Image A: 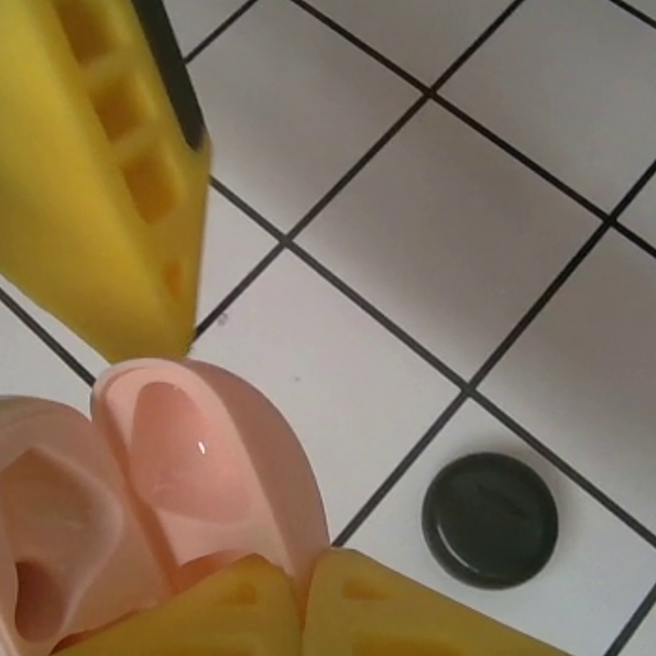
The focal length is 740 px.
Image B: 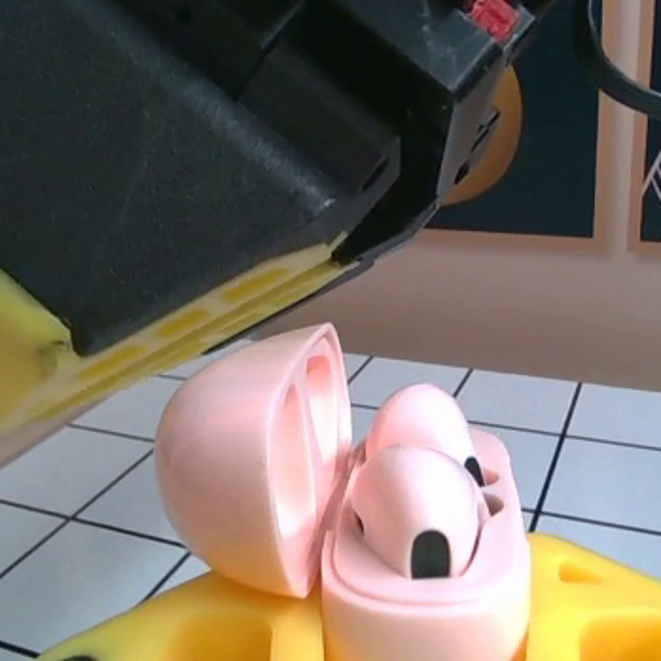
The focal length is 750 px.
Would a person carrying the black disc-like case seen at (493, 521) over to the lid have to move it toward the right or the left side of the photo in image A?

Left

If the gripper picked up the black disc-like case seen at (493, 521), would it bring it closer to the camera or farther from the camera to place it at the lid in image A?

Closer

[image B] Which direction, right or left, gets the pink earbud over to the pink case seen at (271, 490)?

Left

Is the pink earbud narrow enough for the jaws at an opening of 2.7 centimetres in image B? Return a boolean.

True

